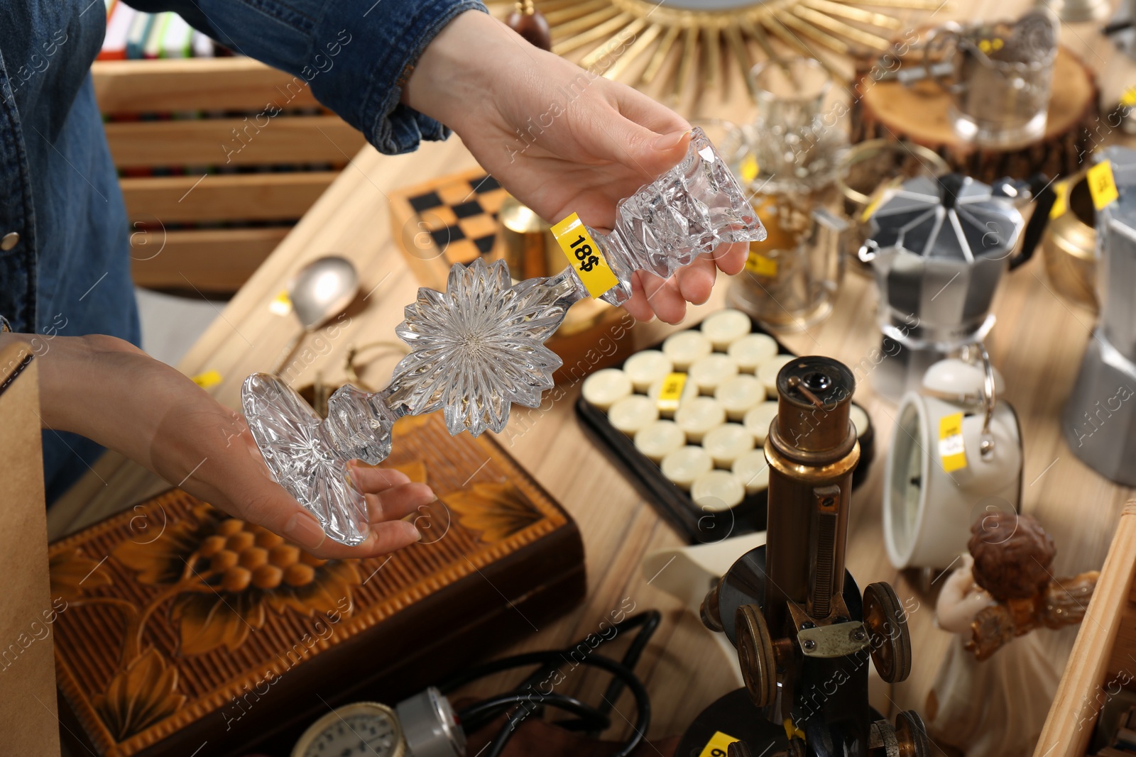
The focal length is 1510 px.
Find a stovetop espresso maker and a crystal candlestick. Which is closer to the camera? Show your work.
Stovetop espresso maker: pixel (943, 267), depth ~ 89.1 cm
Crystal candlestick: pixel (492, 337), depth ~ 70.8 cm
Comparison: 70.8 < 89.1
Closer to the camera: crystal candlestick
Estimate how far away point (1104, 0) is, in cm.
122.9
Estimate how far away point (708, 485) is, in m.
0.882
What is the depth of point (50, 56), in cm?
80.9
